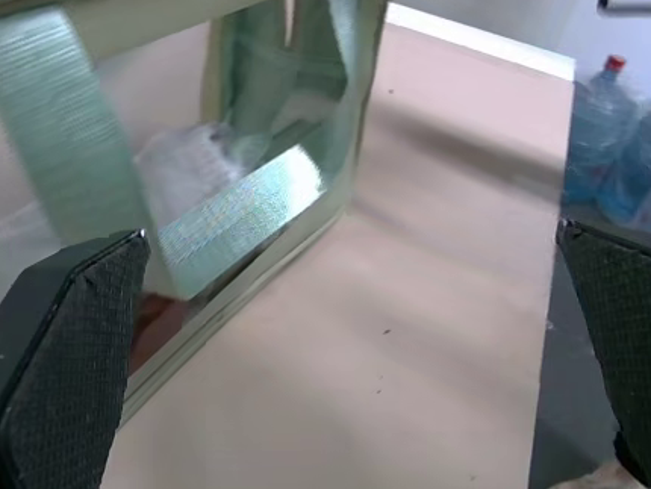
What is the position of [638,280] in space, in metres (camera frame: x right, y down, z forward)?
(0.041, 0.005, 0.079)

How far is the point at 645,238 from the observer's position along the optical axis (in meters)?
0.083

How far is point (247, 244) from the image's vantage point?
0.221m

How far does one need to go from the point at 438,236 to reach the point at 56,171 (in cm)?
23.9

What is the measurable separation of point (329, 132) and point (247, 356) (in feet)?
0.332

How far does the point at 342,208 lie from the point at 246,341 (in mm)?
113

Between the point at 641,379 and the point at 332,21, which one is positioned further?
the point at 332,21

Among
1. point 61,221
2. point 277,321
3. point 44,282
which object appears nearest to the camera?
point 44,282

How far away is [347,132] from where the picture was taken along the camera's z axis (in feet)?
0.890

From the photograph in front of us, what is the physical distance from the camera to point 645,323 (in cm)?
7.9

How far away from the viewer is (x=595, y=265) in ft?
0.294

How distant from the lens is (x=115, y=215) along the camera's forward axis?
152mm

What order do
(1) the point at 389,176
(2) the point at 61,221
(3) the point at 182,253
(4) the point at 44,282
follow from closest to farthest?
(4) the point at 44,282 < (2) the point at 61,221 < (3) the point at 182,253 < (1) the point at 389,176

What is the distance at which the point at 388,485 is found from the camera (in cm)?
21.3

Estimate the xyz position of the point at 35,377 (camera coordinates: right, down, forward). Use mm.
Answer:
(-31, 14, 63)

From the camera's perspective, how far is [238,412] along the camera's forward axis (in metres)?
0.223

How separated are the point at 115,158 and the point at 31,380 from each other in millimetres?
96

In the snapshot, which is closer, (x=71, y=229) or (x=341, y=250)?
(x=71, y=229)

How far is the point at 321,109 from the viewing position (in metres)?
0.261

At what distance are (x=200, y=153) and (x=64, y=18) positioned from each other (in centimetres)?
12.2

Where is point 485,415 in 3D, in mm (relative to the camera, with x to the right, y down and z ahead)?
(64, 68, 246)

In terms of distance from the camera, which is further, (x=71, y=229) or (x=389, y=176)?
(x=389, y=176)
